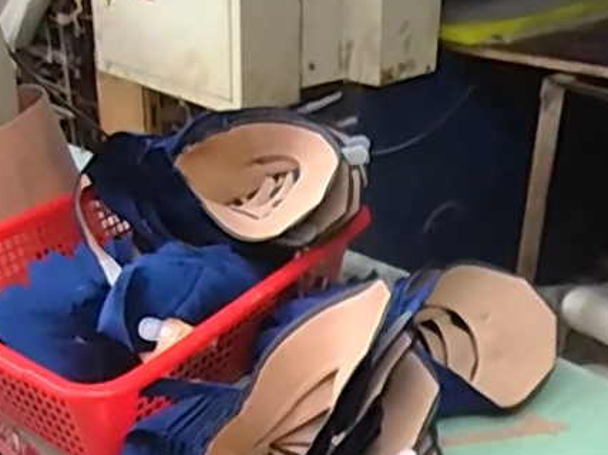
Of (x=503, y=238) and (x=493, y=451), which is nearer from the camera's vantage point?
(x=493, y=451)

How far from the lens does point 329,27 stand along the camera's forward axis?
1384mm

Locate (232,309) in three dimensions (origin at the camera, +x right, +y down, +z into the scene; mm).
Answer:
(-60, 69, 667)

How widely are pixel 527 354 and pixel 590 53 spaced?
2.865 ft

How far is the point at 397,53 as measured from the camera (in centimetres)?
139.8

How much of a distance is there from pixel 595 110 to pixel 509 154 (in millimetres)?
490

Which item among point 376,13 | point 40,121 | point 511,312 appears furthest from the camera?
point 376,13

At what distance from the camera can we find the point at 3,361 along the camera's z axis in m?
0.606

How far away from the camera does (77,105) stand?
251.6 cm

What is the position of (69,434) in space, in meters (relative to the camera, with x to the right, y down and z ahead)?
(-0.194, 0.172, 0.642)

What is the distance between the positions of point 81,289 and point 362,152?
303mm

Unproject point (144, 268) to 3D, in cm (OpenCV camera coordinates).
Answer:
(-14.0, 3.6, 68.9)

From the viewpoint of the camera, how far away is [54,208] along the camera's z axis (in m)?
0.851

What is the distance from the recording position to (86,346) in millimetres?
670

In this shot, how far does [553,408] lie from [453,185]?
3.189 feet

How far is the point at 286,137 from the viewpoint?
87.8cm

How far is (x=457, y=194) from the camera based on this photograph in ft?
5.596

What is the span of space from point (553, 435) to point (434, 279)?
16.5cm

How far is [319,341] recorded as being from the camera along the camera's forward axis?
1.907 ft

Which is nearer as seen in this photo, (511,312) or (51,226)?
(511,312)

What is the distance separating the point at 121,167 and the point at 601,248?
1725mm

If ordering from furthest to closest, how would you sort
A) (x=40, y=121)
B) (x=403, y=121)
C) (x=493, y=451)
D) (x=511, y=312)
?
(x=403, y=121) → (x=40, y=121) → (x=511, y=312) → (x=493, y=451)

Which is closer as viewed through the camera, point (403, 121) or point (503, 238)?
point (403, 121)
